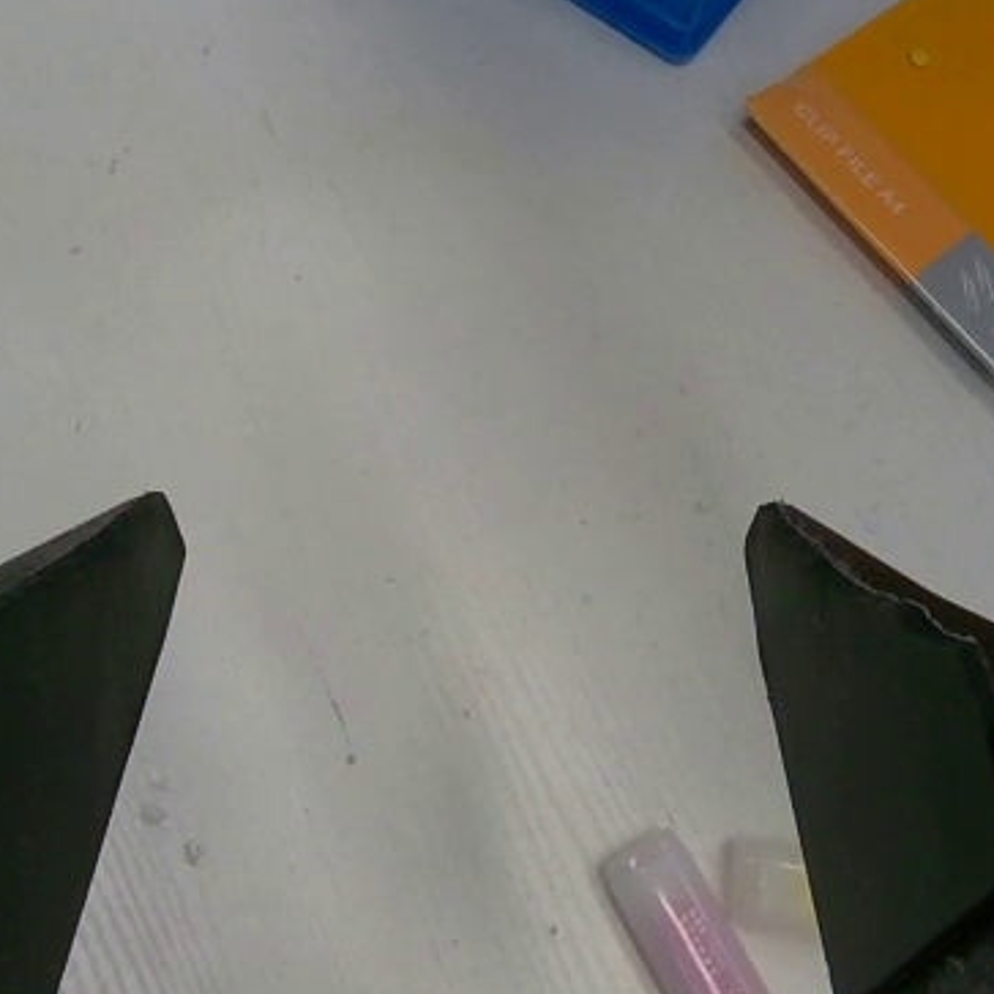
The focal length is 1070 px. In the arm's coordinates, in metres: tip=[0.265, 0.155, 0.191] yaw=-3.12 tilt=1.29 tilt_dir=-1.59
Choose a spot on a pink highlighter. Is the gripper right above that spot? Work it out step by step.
Pink highlighter: at (714, 992)
Going straight down, the gripper lands at: (401, 701)
Error right in the image ≈ 0.087 m
Error up in the image ≈ -0.075 m
Image right, in the arm's axes = (cos(yaw), sin(yaw)) = (cos(-3.12), sin(-3.12)) = (-1.000, -0.022)
Image up, in the arm's axes = (-sin(yaw), cos(yaw)) = (0.022, -1.000)
Move = error right × image right + error up × image up = 0.087 × (-1.000, -0.022) + (-0.075) × (0.022, -1.000) = (-0.089, 0.073) m
Goal = tip + move = (0.265, 0.155) + (-0.089, 0.073) = (0.176, 0.228) m
Distance to move = √((-0.089)² + 0.073²) = 0.115 m
Lined up (within 0.02 m)? 0.115 ≥ 0.02, so no
